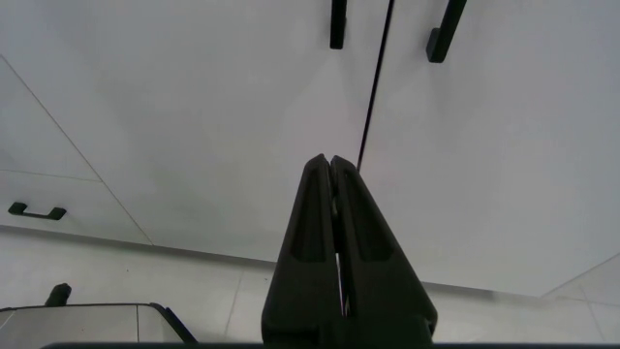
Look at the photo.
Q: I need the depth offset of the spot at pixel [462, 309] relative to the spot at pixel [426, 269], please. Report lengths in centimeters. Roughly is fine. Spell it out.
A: Fourteen centimetres.
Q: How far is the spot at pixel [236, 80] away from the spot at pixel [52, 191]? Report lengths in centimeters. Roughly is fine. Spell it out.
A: Forty-five centimetres.
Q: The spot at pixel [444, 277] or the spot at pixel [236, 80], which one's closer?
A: The spot at pixel [236, 80].
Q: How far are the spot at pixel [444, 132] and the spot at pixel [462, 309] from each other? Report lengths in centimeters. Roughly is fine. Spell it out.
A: Fifty-five centimetres.
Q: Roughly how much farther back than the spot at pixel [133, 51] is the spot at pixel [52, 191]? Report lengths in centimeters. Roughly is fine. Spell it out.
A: Twenty-five centimetres.
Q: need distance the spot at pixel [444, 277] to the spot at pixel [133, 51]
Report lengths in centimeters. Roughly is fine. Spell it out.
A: Fifty-nine centimetres.
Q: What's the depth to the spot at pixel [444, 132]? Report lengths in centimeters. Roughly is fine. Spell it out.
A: Thirty-one centimetres.
